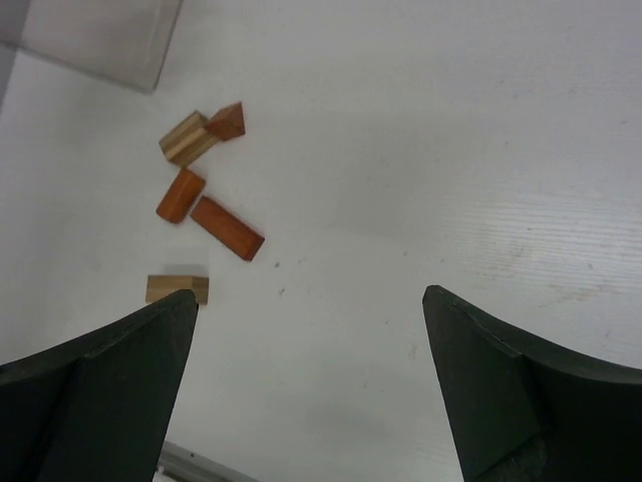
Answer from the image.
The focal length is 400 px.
The camera's distance to the spot at (x=313, y=52) comes out to 427 mm.
Seen from the camera, of the spot at (x=598, y=78) and the spot at (x=118, y=381) the further one is the spot at (x=598, y=78).
From the lens, the spot at (x=483, y=238) is about 339 mm away.
Looking through the camera, the spot at (x=1, y=278) is about 552 mm away.
Between the spot at (x=484, y=118) and the spot at (x=185, y=173), the more distant from the lens is the spot at (x=185, y=173).
In the real scene, the spot at (x=484, y=118) and the spot at (x=118, y=381) are separated by 354 mm, point to point.
